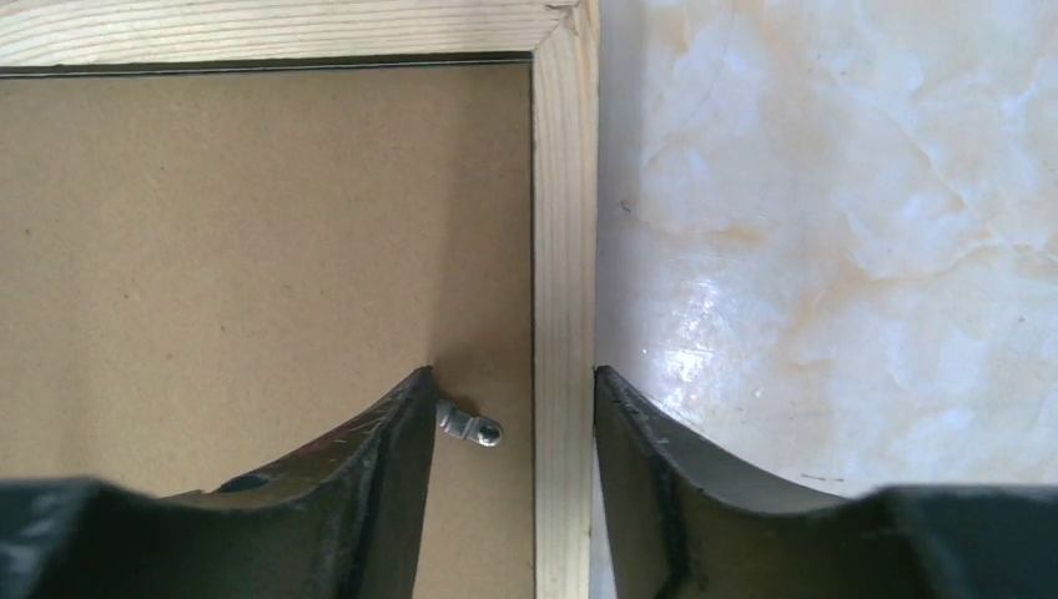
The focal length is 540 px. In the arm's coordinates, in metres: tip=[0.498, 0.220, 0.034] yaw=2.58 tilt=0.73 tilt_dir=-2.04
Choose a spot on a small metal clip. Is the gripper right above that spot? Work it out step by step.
Small metal clip: pixel (469, 426)
Spot straight below the gripper: (517, 369)
Gap right in the picture ≈ -0.015 m
Gap up in the picture ≈ -0.018 m
Picture right, in the arm's axes = (cos(yaw), sin(yaw)) = (cos(2.58), sin(2.58)) = (-0.846, 0.533)
Picture up, in the arm's axes = (-sin(yaw), cos(yaw)) = (-0.533, -0.846)
Move = gap right * picture right + gap up * picture up = -0.015 * (-0.846, 0.533) + (-0.018) * (-0.533, -0.846) = (0.022, 0.007) m
Goal = tip + move = (0.498, 0.220) + (0.022, 0.007) = (0.520, 0.227) m
Distance to move = sqrt(0.022^2 + 0.007^2) = 0.023 m
Lined up (within 0.02 m)? 0.023 >= 0.02, so no
